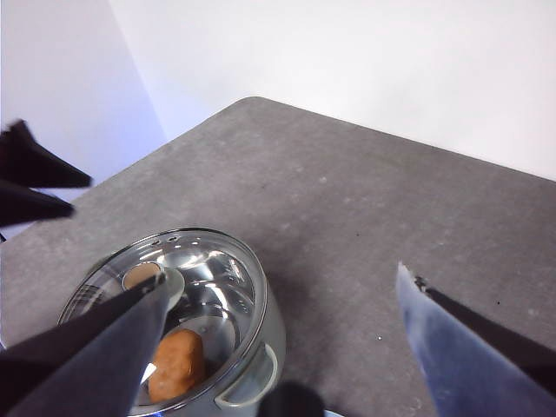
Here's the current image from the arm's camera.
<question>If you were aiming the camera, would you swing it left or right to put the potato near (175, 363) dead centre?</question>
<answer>left</answer>
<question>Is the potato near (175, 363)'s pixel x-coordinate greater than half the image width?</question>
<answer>no</answer>
